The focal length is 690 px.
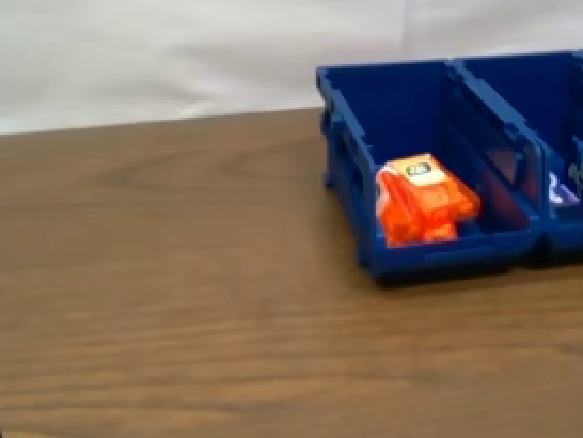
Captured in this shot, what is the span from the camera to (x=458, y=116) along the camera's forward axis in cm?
46.6

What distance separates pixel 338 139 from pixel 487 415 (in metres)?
0.194

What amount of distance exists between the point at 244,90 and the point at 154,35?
0.287 feet

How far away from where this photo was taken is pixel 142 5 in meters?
0.550

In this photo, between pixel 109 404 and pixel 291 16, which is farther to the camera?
pixel 291 16

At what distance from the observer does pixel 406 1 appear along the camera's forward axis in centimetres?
57.7

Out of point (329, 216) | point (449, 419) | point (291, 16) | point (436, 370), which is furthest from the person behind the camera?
point (291, 16)

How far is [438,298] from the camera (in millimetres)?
392

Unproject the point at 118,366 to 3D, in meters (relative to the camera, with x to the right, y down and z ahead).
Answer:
(-0.087, 0.075, 0.356)

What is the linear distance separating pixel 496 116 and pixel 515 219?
0.062m

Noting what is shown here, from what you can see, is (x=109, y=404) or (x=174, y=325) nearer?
(x=109, y=404)

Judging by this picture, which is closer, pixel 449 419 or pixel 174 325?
pixel 449 419

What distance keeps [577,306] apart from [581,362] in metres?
0.043

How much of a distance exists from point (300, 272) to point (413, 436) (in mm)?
136

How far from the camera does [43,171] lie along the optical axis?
1.760 feet

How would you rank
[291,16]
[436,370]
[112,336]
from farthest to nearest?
1. [291,16]
2. [112,336]
3. [436,370]

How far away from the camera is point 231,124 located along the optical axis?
60.1cm

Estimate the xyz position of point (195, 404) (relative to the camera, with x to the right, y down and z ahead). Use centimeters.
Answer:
(-4.5, 8.8, 33.3)

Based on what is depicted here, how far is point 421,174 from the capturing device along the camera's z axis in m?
0.418

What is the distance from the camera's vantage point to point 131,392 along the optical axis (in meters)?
0.341

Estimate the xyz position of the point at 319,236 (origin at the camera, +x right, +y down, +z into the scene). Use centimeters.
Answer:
(1.9, 1.1, 45.2)

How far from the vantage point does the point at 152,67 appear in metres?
0.578

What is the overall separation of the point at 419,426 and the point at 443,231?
0.128 m
